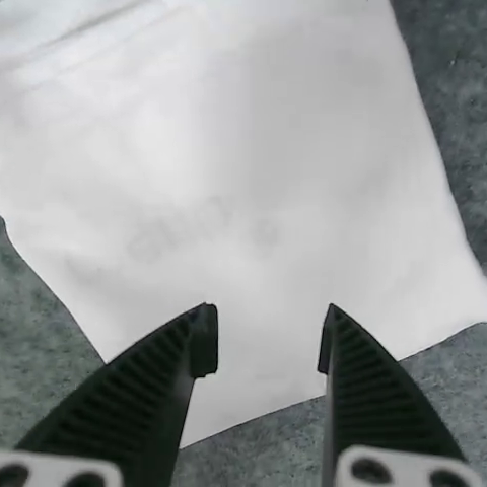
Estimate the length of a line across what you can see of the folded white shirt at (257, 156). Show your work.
Real size ≈ 15.5 cm
Endpoints: (16, 249), (419, 95)
Size in the image = sqrt((419 - 16)^2 + (249 - 95)^2) = 431 px
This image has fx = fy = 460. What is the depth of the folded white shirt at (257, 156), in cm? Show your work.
Depth = focal length * real size / size in the image = 460 * 15.5 / 431 = 16.5 cm
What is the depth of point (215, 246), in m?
0.174
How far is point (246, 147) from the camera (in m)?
0.162
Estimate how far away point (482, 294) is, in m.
0.175
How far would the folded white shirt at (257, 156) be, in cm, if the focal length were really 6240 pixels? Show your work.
Depth = focal length * real size / size in the image = 6240 * 15.5 / 431 = 224.4 cm
